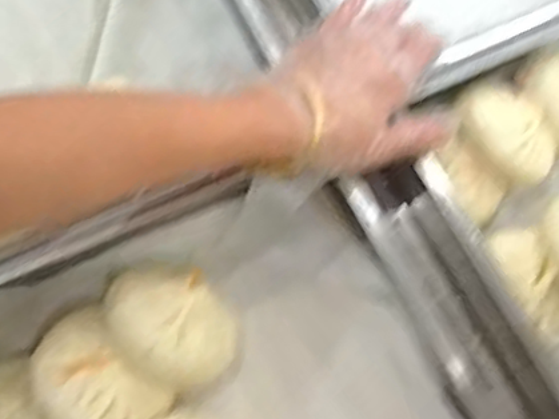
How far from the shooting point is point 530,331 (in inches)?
21.28

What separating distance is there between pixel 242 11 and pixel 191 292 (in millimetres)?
254

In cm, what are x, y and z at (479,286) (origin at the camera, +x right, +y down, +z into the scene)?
(14.2, 5.4, 54.8)

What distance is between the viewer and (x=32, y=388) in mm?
493

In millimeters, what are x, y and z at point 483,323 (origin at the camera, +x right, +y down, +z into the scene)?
(144, 80, 545)

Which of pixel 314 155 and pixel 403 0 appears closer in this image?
pixel 314 155

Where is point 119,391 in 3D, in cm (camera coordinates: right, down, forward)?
(-9.9, 11.3, 49.5)

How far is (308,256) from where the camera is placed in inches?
22.49

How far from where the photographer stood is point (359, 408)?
54.6 centimetres

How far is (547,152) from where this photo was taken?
1.860 feet

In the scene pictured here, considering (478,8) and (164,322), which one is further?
(478,8)

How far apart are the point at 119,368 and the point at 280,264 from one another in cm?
13.9

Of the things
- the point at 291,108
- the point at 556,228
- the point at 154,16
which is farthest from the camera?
the point at 154,16

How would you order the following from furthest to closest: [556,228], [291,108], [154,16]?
[154,16] → [556,228] → [291,108]

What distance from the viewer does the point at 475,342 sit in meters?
0.54

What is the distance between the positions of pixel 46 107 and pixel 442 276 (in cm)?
30.3

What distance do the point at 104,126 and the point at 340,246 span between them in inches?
9.02

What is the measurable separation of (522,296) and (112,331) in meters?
0.28

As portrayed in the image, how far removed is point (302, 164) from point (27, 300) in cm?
23.7

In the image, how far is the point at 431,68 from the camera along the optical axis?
0.55 metres

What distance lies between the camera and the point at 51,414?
0.48m

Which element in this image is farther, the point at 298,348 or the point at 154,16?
the point at 154,16

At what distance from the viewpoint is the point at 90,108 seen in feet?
1.28
